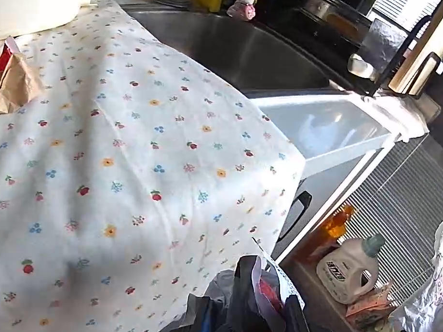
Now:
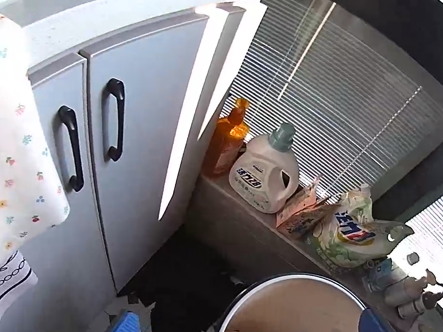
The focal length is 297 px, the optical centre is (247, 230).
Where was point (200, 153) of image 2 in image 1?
[302, 242]
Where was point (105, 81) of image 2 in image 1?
[300, 192]
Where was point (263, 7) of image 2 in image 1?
[392, 144]
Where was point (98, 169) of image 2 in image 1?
hidden
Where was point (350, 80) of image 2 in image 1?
[435, 208]
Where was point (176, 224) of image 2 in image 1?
hidden
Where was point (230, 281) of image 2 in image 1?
out of view
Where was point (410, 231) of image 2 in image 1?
out of view
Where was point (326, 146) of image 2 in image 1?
[402, 257]
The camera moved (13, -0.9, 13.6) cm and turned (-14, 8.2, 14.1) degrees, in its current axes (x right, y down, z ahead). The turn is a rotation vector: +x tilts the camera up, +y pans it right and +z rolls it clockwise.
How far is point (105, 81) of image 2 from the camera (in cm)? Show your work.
In image 1: (300, 192)
Lens distortion: too large to triangulate
Depth ≈ 24.0 cm
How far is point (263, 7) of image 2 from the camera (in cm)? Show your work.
In image 1: (392, 144)
Lens distortion: too large to triangulate
Depth ≈ 37.4 cm
